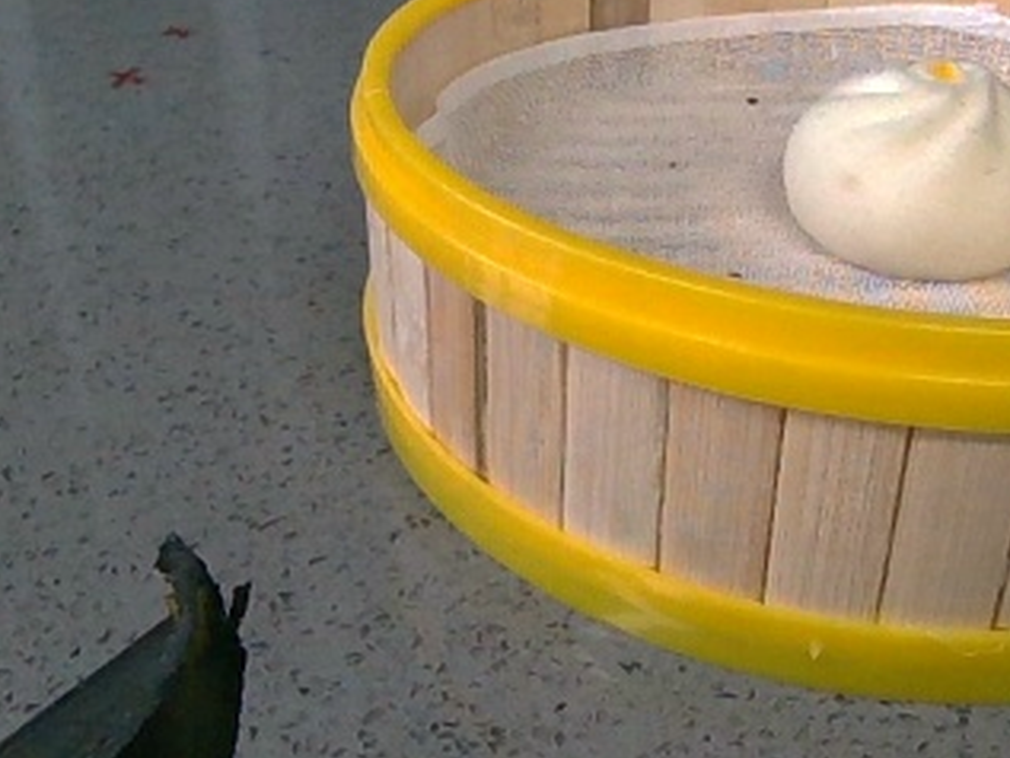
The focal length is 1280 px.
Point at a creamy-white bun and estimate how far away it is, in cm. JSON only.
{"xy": [919, 173], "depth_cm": 25.1}
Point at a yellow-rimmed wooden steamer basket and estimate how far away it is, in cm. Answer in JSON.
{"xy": [820, 492], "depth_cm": 18.3}
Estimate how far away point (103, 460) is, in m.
0.243
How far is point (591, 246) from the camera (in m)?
0.186
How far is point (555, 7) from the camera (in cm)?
32.5
